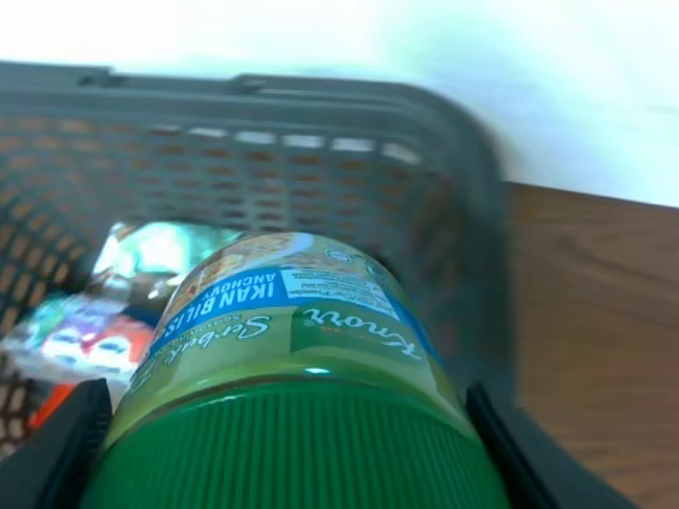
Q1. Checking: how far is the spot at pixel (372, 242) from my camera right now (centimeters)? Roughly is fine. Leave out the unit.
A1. 45

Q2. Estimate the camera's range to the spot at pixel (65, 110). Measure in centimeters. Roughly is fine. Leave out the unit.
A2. 33

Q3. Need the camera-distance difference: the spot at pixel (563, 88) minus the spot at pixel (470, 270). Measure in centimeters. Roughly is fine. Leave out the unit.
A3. 20

